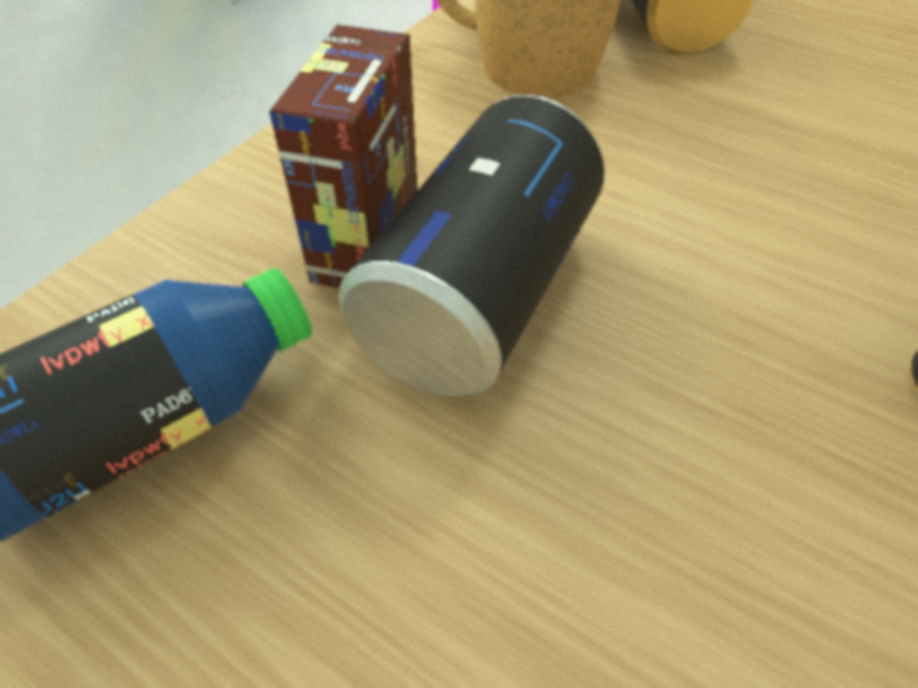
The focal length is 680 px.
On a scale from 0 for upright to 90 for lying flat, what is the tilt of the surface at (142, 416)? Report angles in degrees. 23°
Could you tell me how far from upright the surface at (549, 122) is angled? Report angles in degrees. 75°
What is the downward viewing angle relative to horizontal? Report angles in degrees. 51°
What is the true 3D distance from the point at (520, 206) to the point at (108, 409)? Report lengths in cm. 15.4 centimetres
